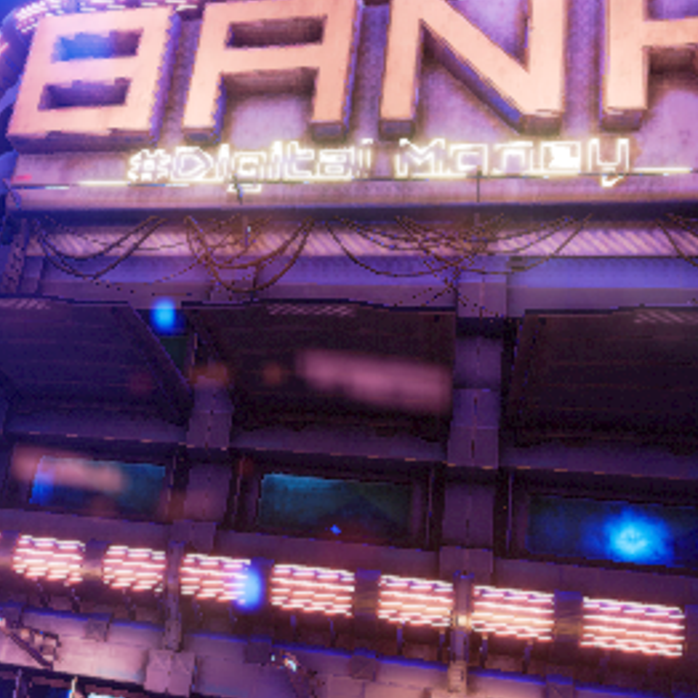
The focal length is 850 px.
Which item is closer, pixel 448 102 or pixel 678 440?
pixel 678 440

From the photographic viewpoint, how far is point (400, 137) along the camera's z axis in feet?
58.4

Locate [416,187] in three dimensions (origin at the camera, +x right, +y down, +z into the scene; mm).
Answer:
(1144, -3028, 17403)

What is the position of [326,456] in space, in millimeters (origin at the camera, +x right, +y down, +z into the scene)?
(-533, 2128, 16416)

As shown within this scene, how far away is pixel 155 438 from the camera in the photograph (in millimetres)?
16789

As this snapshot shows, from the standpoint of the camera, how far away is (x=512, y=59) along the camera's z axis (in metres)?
17.6

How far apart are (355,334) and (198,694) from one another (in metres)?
7.03

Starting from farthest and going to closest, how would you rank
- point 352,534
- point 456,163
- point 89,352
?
point 456,163, point 352,534, point 89,352

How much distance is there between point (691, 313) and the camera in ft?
39.7

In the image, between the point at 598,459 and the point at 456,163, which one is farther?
the point at 456,163

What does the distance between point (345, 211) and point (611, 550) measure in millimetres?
8108

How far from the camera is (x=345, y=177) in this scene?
17028 mm

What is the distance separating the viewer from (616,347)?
13325 mm

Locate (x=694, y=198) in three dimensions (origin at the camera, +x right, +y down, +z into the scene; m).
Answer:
(5.89, -2.54, 16.81)

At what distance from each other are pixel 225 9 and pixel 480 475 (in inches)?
448

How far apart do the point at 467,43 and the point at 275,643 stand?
39.6 ft

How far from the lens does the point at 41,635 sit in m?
14.5

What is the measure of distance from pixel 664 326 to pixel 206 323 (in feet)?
21.5

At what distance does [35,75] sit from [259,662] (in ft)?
44.9

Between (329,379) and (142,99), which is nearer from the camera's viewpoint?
(329,379)

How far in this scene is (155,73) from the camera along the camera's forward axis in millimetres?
18598

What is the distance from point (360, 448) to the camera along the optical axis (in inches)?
643

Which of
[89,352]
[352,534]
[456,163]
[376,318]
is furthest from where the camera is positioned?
[456,163]
